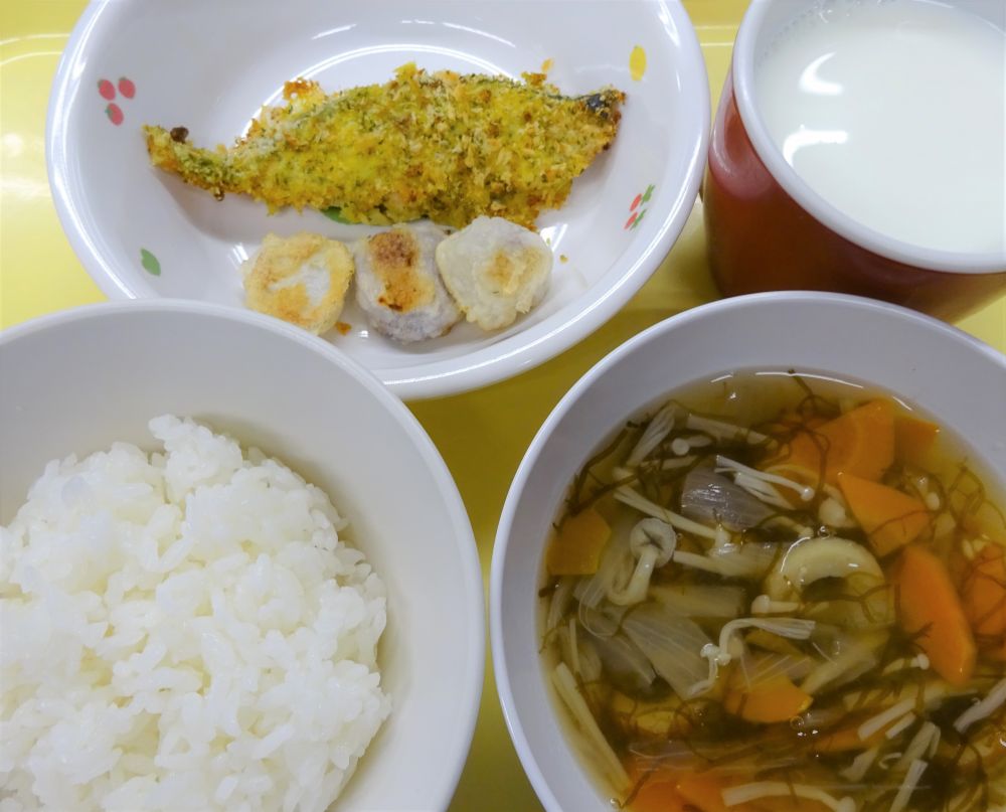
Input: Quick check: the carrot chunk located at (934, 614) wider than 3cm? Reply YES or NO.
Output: NO
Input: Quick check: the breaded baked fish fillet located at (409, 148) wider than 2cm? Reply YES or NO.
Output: YES
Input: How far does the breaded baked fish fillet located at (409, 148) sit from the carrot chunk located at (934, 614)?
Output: approx. 16.0cm
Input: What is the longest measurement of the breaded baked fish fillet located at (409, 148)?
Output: approx. 11.4cm
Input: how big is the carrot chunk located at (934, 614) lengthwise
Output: approx. 3.0cm
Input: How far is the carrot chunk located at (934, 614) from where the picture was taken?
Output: approx. 23.7cm
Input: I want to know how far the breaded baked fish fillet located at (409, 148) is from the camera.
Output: approx. 28.1cm
